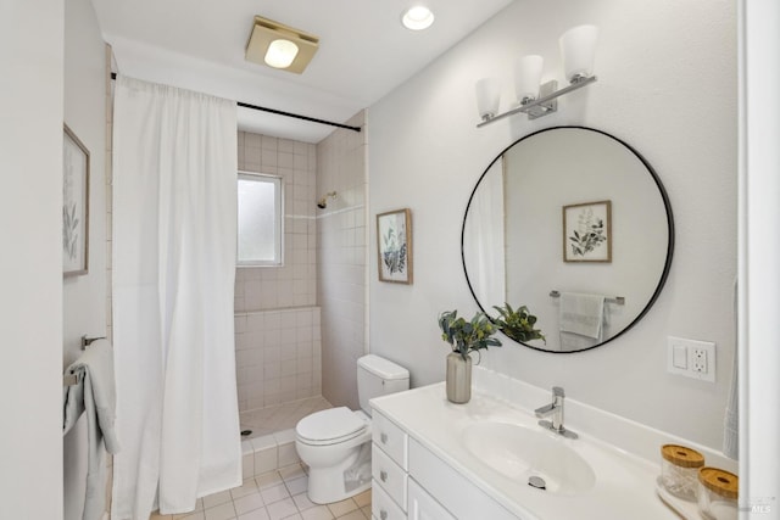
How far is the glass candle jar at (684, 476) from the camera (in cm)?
86.0
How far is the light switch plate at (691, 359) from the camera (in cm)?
95.8
